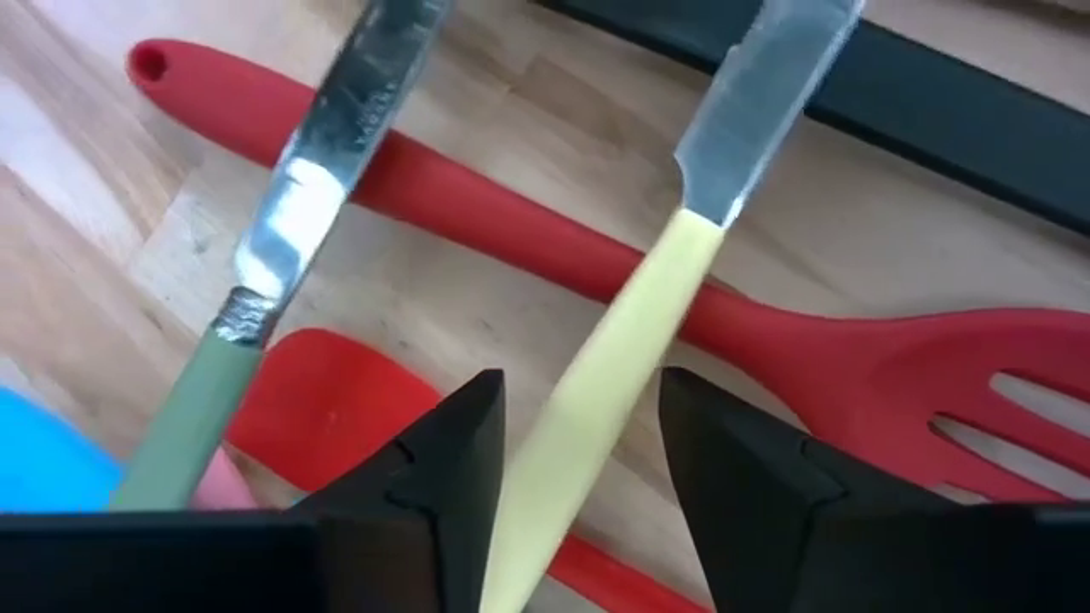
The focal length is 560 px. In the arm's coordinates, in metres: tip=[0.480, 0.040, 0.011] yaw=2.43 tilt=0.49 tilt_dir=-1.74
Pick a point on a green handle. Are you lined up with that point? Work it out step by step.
Green handle: pixel (188, 409)
Where the gripper would land: (597, 401)
Error right in the picture: about -0.078 m
Error up in the picture: about -0.003 m
Picture right, in the arm's axes = (cos(yaw), sin(yaw)) = (cos(2.43), sin(2.43)) = (-0.757, 0.653)
Picture up, in the arm's axes = (-sin(yaw), cos(yaw)) = (-0.653, -0.757)
Move = error right * picture right + error up * picture up = -0.078 * (-0.757, 0.653) + (-0.003) * (-0.653, -0.757) = (0.061, -0.049) m
Target = tip + move = (0.480, 0.040) + (0.061, -0.049) = (0.541, -0.009) m
Length of the move = sqrt(0.061^2 + (-0.049)^2) = 0.078 m
Lined up (within 0.02 m)? 0.078 >= 0.02, so no
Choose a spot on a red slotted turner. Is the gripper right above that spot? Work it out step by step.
Red slotted turner: pixel (750, 332)
Where the gripper would land: (597, 401)
Error right in the picture: about 0.029 m
Error up in the picture: about 0.013 m
Picture right, in the arm's axes = (cos(yaw), sin(yaw)) = (cos(2.43), sin(2.43)) = (-0.757, 0.653)
Picture up, in the arm's axes = (-sin(yaw), cos(yaw)) = (-0.653, -0.757)
Move = error right * picture right + error up * picture up = 0.029 * (-0.757, 0.653) + 0.013 * (-0.653, -0.757) = (-0.030, 0.009) m
Target = tip + move = (0.480, 0.040) + (-0.030, 0.009) = (0.450, 0.049) m
Length of the move = sqrt((-0.030)^2 + 0.009^2) = 0.031 m
Lined up (within 0.02 m)? 0.031 >= 0.02, so no
